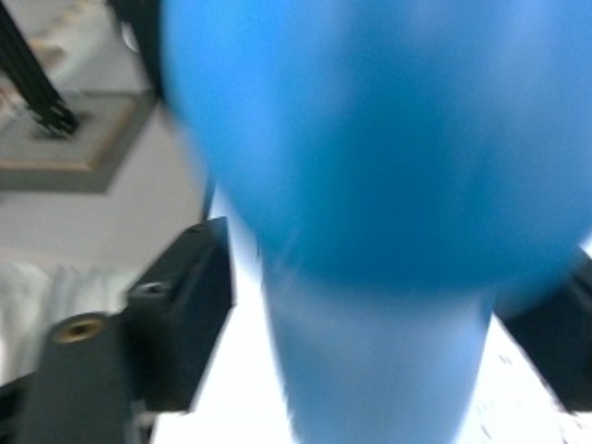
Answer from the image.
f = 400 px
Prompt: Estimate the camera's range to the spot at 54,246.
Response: The depth is 126.1 centimeters.

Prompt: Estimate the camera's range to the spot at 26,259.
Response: The depth is 123.9 centimeters.

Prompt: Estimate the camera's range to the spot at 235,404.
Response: The depth is 23.6 centimeters.

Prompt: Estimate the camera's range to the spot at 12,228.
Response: The depth is 132.7 centimeters.

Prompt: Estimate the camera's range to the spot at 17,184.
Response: The depth is 146.6 centimeters.

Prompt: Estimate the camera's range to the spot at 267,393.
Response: The depth is 23.8 centimeters.

